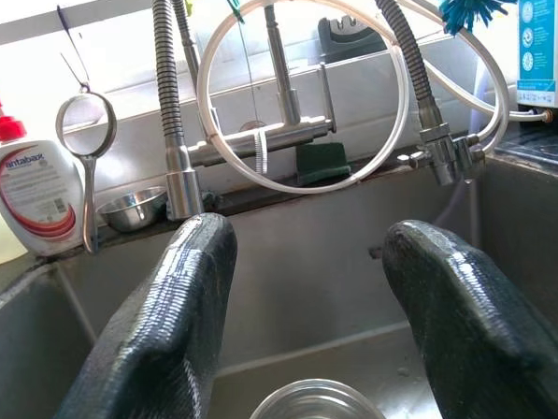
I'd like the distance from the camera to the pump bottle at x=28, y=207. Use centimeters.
43.3
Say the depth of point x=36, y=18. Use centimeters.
44.3
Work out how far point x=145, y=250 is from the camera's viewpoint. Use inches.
17.9
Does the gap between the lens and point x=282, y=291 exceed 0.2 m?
yes
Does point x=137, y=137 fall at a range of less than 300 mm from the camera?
no
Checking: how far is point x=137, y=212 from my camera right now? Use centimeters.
45.1
